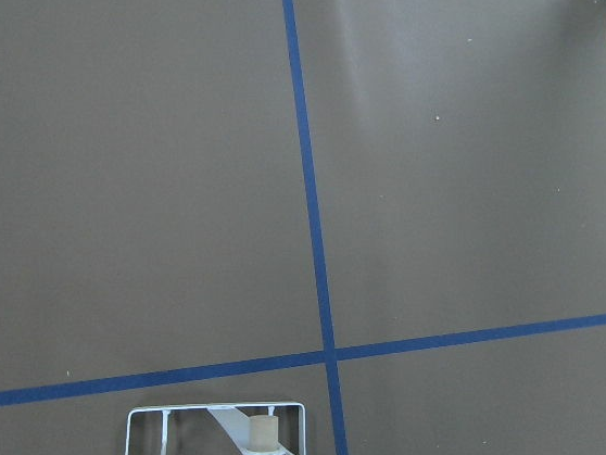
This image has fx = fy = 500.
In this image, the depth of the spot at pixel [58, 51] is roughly 420 millimeters.
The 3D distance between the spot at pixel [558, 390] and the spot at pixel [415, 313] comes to 160 millimeters.
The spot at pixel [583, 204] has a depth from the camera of 530 millimeters.
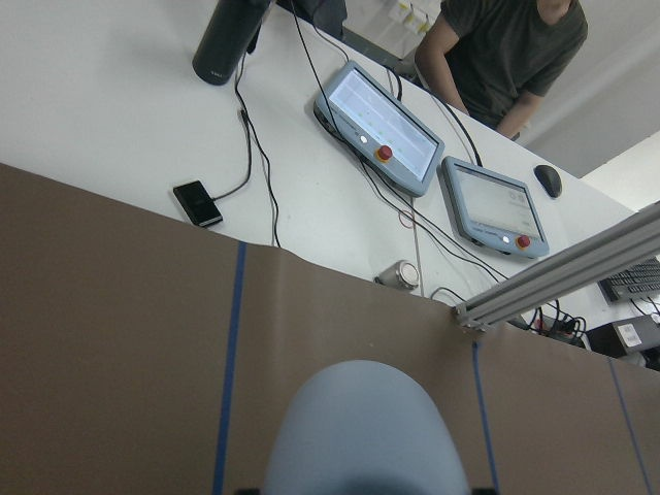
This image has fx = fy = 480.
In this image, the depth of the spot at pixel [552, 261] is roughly 644 millimeters.
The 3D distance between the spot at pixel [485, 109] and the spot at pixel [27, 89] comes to 1465 millimeters.
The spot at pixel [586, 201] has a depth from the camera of 1512 millimeters.
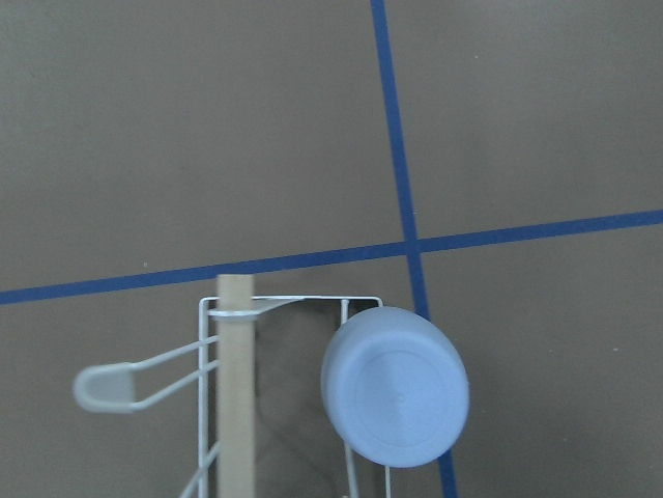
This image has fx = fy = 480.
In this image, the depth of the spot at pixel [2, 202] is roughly 382 millimeters.
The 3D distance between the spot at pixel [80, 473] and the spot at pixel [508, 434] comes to 320 millimeters.
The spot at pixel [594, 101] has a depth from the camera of 360 millimeters.
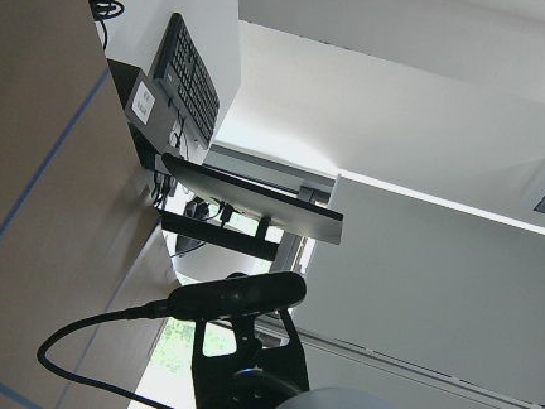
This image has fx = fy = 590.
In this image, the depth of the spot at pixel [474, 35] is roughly 2334 millimeters.
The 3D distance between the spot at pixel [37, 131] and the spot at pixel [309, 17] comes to 1889 millimeters.
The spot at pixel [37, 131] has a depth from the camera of 667 millimeters.
